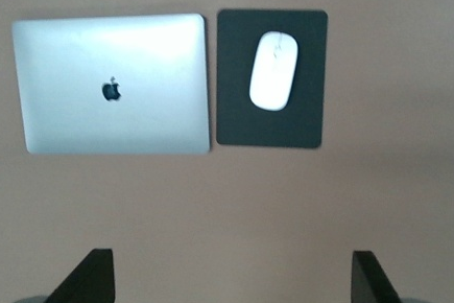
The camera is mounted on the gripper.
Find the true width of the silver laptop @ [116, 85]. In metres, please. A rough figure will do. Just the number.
0.21
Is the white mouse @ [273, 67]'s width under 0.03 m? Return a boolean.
false
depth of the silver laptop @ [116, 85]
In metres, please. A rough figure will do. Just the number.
0.63
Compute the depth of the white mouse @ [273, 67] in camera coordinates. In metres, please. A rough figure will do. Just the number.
0.60
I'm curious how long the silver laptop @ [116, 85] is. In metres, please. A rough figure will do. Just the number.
0.30
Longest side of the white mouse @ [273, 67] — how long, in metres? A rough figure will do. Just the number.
0.11
